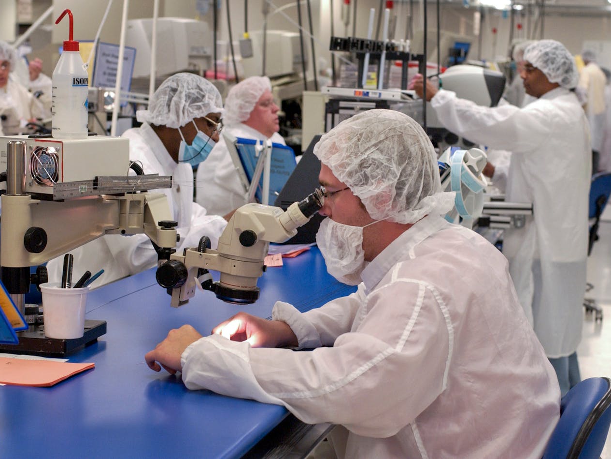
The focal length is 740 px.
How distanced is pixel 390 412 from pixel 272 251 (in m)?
1.36

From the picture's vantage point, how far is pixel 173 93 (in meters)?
2.44

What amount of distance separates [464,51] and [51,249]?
5211 mm

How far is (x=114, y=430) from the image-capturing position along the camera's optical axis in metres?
1.09

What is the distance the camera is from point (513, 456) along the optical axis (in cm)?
125

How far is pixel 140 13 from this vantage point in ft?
10.4

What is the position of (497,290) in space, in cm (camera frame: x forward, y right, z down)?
(128, 33, 11)

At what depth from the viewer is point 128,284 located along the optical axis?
1970mm

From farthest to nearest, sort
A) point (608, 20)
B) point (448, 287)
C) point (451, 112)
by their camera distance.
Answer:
point (608, 20) > point (451, 112) > point (448, 287)

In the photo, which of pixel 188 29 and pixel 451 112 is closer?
pixel 451 112

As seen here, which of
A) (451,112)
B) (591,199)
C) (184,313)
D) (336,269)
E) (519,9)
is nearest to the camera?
(336,269)

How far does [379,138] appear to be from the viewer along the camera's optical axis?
130cm

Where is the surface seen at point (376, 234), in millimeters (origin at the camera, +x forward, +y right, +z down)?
(1364, 131, 10)

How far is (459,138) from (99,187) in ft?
8.47

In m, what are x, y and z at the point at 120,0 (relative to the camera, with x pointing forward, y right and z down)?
(3.07, -0.77, -0.95)

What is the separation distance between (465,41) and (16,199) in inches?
213

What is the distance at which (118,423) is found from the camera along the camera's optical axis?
43.9 inches

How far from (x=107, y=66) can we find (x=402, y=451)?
102 inches

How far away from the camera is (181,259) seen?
1.42 m

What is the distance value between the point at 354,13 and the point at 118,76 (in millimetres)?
3486

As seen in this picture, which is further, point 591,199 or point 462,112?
point 591,199

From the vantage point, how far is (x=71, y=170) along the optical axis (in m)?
1.29

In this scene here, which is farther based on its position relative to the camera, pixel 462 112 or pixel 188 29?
pixel 188 29
